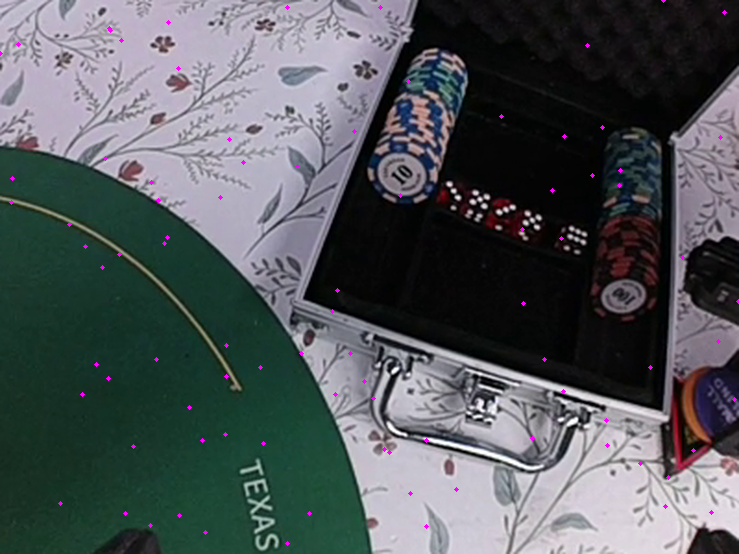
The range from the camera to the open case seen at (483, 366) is 29.7 cm.
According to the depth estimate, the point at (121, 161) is 35.0 cm from the camera.
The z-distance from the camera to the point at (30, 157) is 33.9 cm.
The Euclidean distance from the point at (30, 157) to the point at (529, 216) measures 30.0 cm.
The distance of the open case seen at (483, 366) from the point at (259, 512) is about 12.7 cm.
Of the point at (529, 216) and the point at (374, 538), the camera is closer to the point at (374, 538).
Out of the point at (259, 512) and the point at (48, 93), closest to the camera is the point at (259, 512).
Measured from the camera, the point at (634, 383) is 32.2 cm away.
